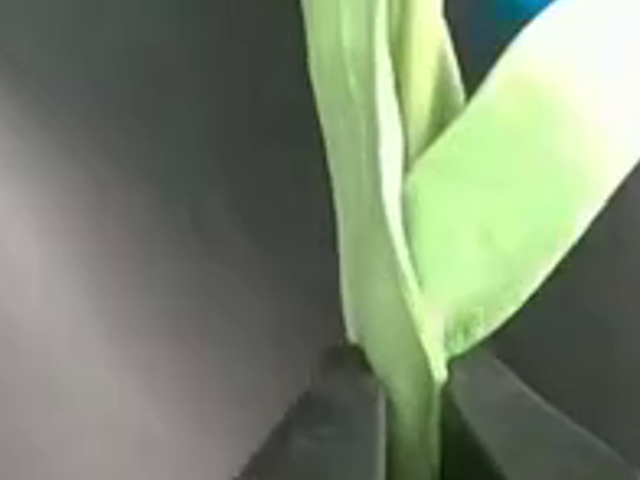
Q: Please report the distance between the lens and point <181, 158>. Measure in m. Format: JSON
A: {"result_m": 0.240}
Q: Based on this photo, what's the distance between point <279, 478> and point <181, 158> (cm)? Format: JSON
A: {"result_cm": 17.1}
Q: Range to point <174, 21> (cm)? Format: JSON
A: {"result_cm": 25.2}
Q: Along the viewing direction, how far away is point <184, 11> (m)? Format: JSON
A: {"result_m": 0.252}
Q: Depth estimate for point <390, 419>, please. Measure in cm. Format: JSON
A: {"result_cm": 9.0}
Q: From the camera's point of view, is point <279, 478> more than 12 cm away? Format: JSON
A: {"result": false}
